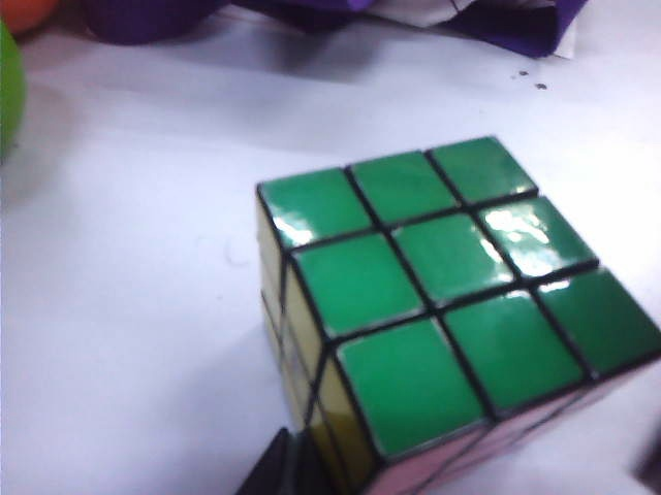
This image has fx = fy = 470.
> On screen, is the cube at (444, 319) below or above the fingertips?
above
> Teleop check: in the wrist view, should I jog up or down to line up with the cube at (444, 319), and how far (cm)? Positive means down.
-3.1
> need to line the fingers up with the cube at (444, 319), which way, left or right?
right
